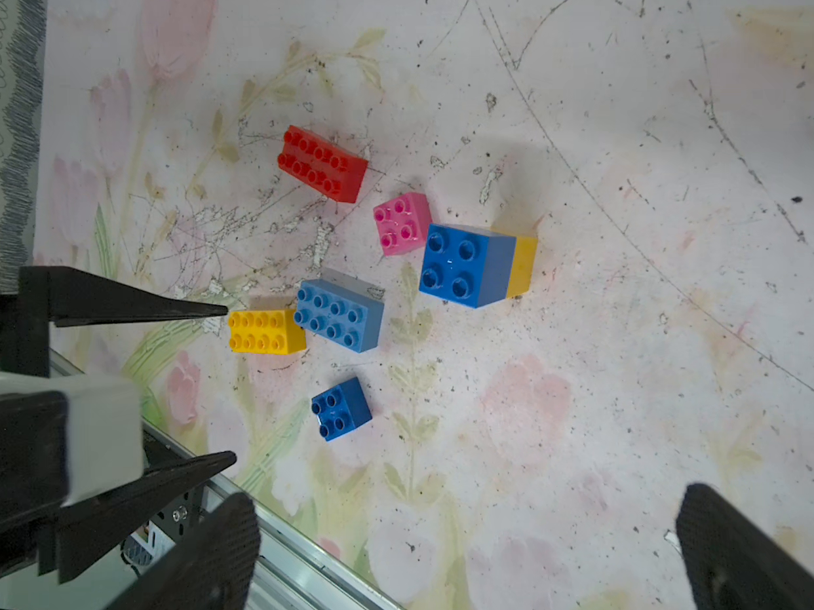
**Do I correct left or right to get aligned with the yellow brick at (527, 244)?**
Right

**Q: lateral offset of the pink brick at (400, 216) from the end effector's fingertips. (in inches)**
Left: 1.7 inches

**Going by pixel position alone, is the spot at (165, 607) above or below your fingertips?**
Below

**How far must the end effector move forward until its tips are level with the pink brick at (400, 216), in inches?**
8.0 inches

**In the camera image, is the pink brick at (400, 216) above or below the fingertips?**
Above

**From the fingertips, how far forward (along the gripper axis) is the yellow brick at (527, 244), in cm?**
16.7 centimeters

